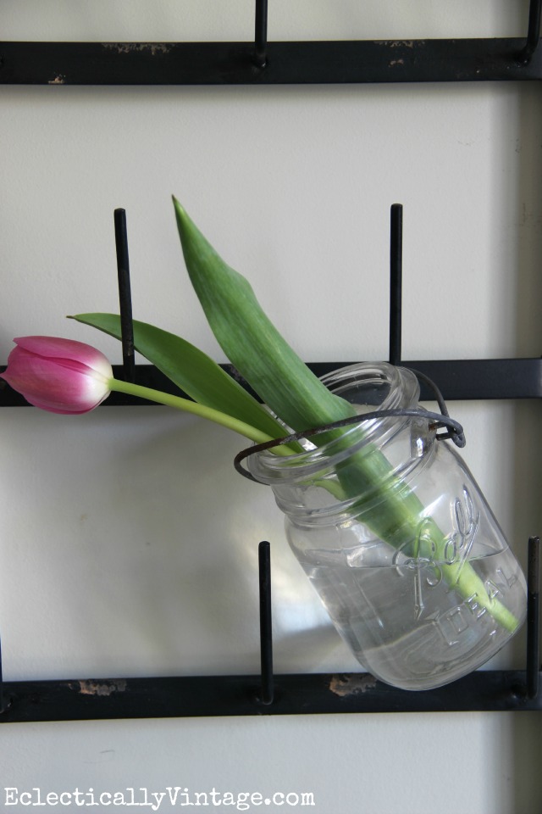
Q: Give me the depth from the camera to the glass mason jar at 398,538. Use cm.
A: 36.1 centimetres
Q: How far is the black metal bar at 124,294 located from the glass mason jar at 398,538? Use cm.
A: 14.5 centimetres
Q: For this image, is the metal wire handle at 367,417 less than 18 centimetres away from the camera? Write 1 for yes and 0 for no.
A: 0
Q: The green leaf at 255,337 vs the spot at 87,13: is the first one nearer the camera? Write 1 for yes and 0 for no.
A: 1
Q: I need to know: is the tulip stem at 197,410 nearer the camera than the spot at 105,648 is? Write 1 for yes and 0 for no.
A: 1
